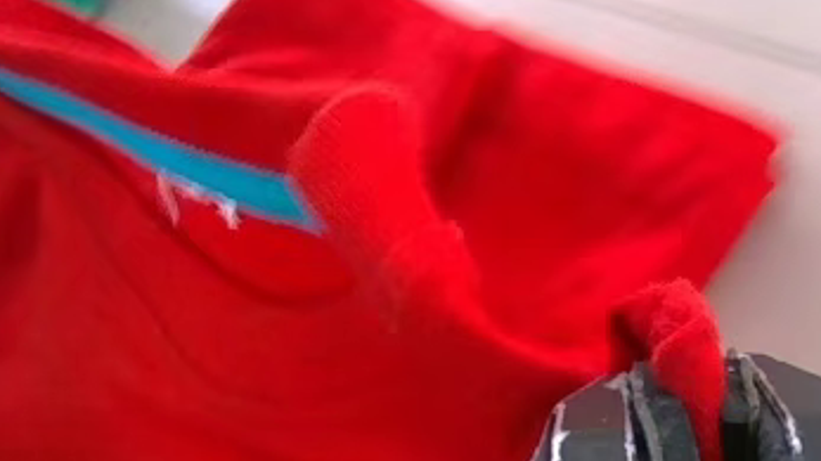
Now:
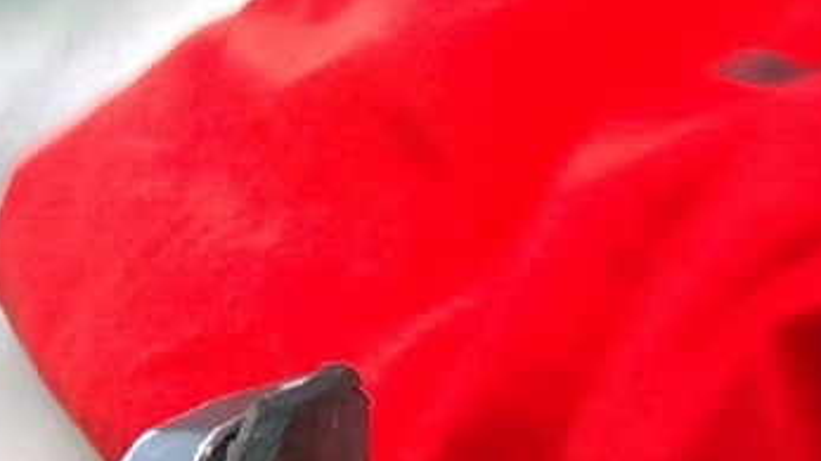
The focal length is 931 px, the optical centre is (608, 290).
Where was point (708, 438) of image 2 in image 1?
out of view
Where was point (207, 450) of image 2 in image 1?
on the gripper
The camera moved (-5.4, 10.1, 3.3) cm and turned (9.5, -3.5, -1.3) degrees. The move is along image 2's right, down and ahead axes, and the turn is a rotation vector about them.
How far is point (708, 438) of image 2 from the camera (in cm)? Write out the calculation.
Same point in image 1: out of view, so can't triangulate
Estimated depth ≈ 9.1 cm
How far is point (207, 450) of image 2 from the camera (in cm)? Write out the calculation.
Same point in image 1: it moves with the camera, so can't triangulate
Estimated depth ≈ 7.2 cm
